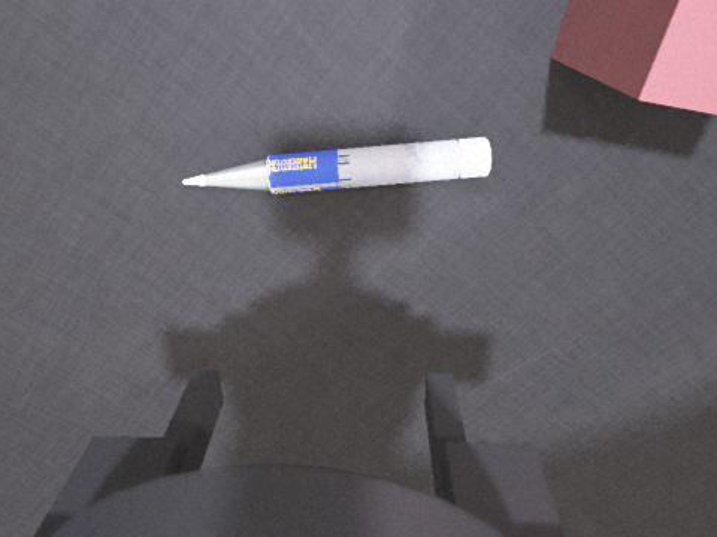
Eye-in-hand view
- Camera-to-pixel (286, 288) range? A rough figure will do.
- 22 cm
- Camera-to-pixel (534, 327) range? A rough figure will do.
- 23 cm
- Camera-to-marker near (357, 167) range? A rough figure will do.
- 18 cm
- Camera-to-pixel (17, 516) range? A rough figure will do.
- 29 cm
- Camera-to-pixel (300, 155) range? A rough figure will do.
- 19 cm
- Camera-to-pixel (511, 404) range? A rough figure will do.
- 25 cm
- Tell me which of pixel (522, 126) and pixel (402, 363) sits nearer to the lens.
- pixel (522, 126)
